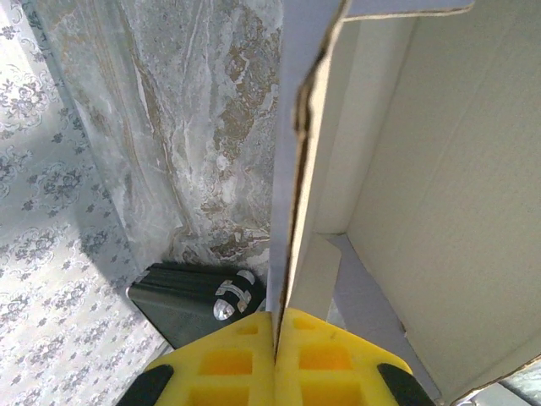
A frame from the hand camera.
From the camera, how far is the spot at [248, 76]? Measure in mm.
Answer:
229 mm
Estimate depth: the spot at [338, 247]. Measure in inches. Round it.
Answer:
11 in
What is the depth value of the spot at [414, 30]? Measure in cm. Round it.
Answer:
17 cm
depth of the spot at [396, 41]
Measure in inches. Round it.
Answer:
7 in
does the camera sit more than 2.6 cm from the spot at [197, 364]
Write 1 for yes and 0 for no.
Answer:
1
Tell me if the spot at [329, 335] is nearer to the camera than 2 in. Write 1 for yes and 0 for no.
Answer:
0
